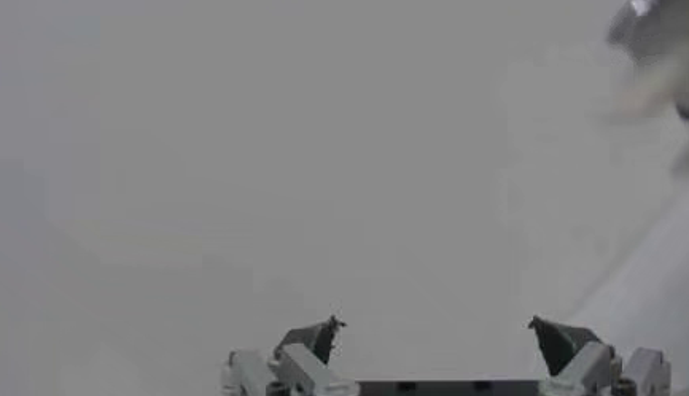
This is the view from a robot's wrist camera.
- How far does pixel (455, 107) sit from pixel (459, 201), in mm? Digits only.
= 107
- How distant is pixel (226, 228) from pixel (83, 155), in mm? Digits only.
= 174
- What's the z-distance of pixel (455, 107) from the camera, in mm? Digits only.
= 586
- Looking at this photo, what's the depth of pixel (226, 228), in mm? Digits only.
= 606
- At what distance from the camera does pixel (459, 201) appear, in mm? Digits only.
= 591
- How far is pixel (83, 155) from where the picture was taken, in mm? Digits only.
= 610
